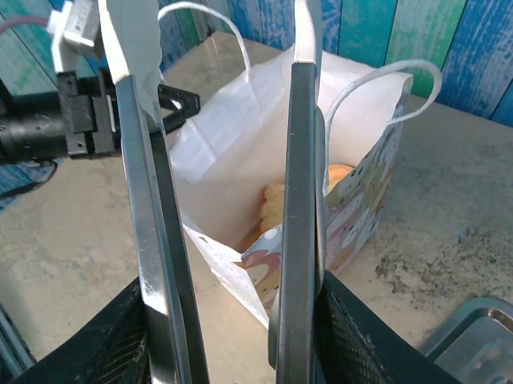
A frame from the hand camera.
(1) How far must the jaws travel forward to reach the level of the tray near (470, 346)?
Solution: 7.2 in forward.
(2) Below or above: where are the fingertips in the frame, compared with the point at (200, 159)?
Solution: In the frame, the fingertips are below the point at (200, 159).
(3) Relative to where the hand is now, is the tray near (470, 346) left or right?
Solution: The answer is right.
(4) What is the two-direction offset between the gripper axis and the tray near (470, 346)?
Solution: The gripper should go 10.5 in right and 11.1 in down.
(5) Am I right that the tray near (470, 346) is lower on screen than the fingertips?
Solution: Yes.
